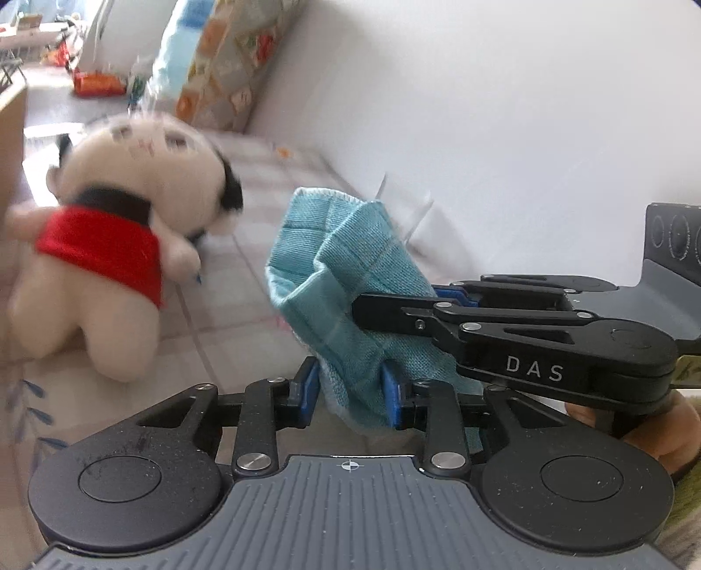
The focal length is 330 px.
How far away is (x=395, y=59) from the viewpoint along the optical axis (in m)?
0.454

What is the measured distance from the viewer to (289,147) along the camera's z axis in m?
0.561

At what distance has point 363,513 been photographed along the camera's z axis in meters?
0.048

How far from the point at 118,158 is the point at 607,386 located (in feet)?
0.914

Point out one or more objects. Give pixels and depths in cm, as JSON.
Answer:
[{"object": "teal cloth", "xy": [351, 280], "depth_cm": 15.6}, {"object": "plush doll", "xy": [122, 245], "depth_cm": 14.8}]

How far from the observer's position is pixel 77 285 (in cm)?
13.2

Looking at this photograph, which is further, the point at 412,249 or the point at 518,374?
the point at 412,249

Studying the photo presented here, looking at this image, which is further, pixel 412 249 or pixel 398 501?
pixel 412 249

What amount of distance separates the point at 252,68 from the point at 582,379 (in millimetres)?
820

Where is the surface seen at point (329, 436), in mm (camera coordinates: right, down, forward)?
(-14, 91, 190)

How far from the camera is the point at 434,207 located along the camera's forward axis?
44.5cm

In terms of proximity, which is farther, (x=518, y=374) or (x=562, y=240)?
(x=562, y=240)

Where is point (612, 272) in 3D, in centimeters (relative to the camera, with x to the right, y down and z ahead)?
(29.1, -1.9, 28.4)

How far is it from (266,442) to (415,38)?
58.2 centimetres

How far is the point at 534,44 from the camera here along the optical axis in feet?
0.968

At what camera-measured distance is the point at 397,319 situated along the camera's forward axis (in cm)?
15.0

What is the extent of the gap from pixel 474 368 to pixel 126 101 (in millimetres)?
2229

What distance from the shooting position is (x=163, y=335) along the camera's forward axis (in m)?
0.191
